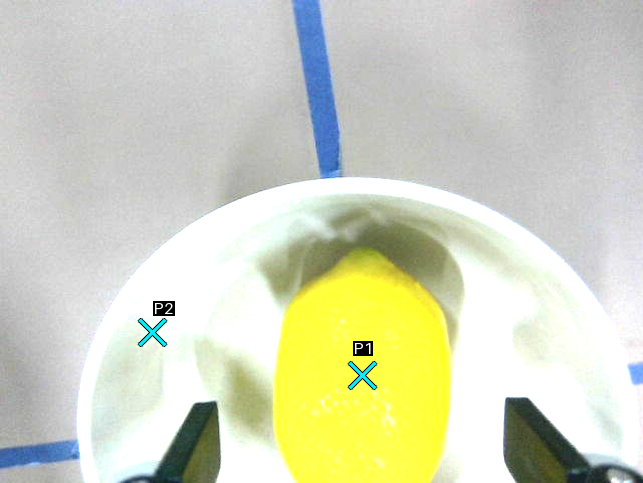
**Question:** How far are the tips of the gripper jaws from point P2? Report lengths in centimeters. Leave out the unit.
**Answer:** 7.3

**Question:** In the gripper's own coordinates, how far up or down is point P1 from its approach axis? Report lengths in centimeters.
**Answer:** up by 2.1

